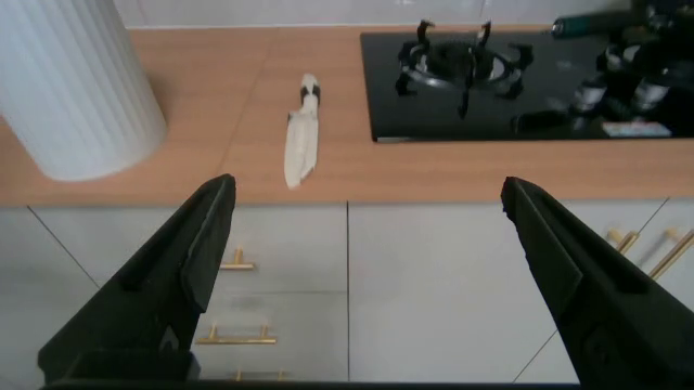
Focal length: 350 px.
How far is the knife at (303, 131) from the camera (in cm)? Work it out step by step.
Physical size ≈ 4.2 cm
Edges: (286, 130), (318, 132)
Size in the image = √((318 − 286)² + (132 − 130)²) = 32 px
Distance = focal length × physical size ÷ size in the image = 350 × 4.2 ÷ 32 = 45.9 cm
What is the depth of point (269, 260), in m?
0.513
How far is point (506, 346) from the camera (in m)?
0.761
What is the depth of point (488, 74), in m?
0.581
